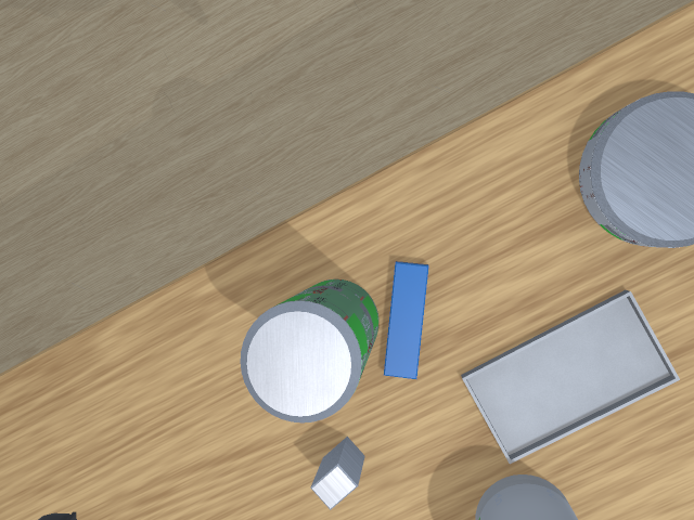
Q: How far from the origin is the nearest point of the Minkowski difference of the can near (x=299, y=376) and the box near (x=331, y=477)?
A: about 1.9 inches
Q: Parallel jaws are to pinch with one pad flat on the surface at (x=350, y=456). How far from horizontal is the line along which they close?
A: about 0°
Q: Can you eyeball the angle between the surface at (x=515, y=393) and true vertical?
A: about 90°
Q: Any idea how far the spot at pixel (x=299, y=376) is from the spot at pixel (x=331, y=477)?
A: about 4.4 inches
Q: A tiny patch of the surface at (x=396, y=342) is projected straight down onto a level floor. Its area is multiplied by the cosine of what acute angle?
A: about 0°
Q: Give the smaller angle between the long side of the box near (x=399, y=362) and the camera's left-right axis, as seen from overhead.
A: about 84°
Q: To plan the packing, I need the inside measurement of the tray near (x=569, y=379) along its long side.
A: about 4.2 inches
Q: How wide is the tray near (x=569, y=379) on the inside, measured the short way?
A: about 2.2 inches
